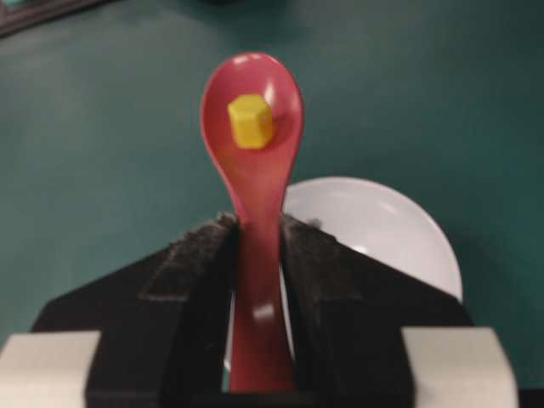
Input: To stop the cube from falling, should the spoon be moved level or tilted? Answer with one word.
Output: Level
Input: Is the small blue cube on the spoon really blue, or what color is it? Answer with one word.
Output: Yellow
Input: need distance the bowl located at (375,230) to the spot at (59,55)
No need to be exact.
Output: Measured point to point, the bowl located at (375,230) and the spot at (59,55) are 15in apart.
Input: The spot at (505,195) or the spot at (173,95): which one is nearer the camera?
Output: Of the spot at (505,195) and the spot at (173,95), nearest the camera position is the spot at (505,195).
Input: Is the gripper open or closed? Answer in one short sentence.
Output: The gripper is closed around the spoon's handle.
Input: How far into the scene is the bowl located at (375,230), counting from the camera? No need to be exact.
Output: Measured from the camera, the bowl located at (375,230) is 15in away.
